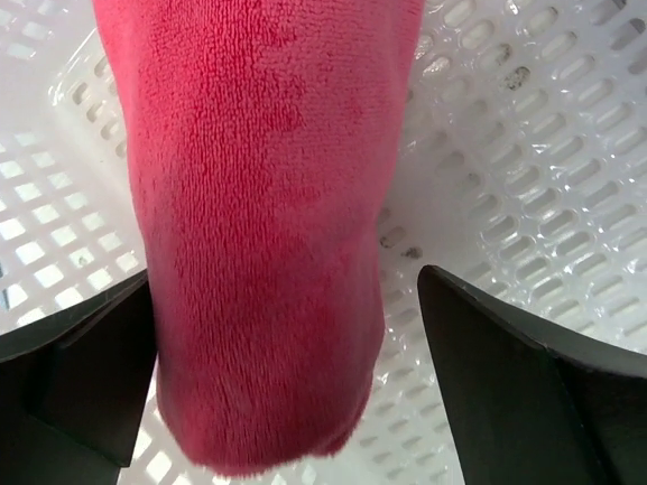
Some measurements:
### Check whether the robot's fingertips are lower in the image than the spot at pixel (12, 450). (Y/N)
N.

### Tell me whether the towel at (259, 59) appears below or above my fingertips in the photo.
Above.

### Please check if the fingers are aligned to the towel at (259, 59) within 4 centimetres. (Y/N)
N.

